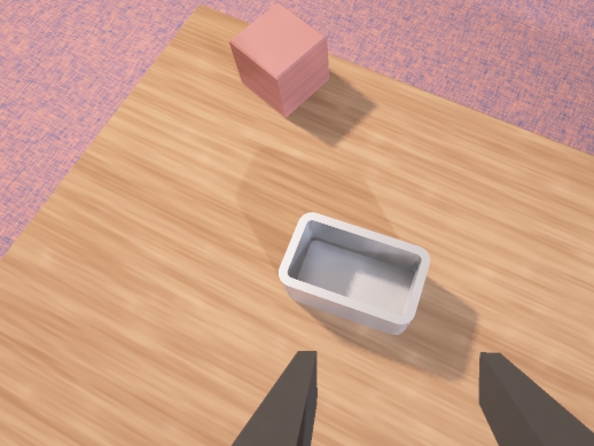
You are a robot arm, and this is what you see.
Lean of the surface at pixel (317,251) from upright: 90°
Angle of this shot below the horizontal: 69°
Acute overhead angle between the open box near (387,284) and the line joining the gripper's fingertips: 19°
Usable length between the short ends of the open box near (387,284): 3 in
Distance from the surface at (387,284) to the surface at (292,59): 6 in
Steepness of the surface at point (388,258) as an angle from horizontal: 89°
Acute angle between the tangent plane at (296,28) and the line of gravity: 90°
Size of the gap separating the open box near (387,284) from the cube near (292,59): 4 in
